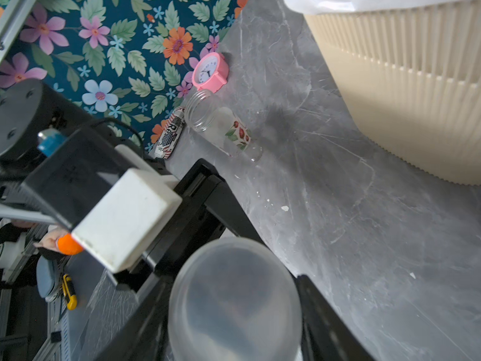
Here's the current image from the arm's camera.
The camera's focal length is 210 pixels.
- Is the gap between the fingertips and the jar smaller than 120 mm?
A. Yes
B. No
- B.
